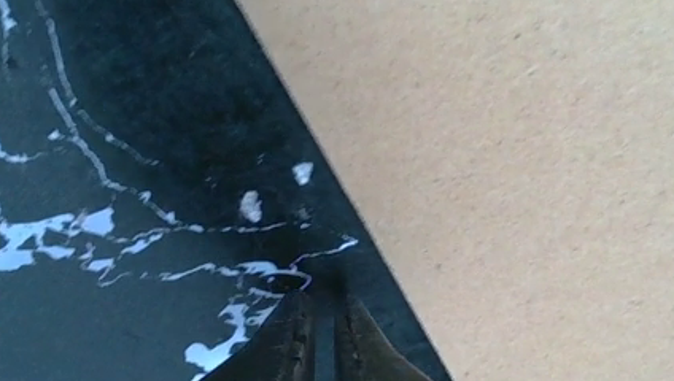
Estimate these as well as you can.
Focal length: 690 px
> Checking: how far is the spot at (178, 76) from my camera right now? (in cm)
10.9 centimeters.
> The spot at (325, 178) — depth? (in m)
0.128 meters.
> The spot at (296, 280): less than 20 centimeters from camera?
Yes.
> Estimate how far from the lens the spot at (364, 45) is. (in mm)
109 millimeters.
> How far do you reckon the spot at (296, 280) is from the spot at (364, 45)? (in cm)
5.5 centimeters.
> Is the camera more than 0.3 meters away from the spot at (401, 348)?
No.
